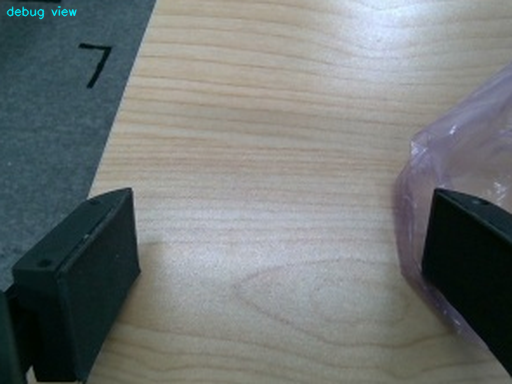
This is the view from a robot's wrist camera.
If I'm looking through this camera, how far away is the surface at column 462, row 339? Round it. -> Roughly 4 inches.
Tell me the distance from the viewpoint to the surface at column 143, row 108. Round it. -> Roughly 5 inches.
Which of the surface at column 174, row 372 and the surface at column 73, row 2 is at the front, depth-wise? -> The surface at column 174, row 372.
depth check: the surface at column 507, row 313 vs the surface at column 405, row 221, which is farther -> The surface at column 405, row 221.
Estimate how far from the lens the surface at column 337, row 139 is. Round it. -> Roughly 5 inches.
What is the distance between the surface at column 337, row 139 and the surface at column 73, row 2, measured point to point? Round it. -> Roughly 52 inches.
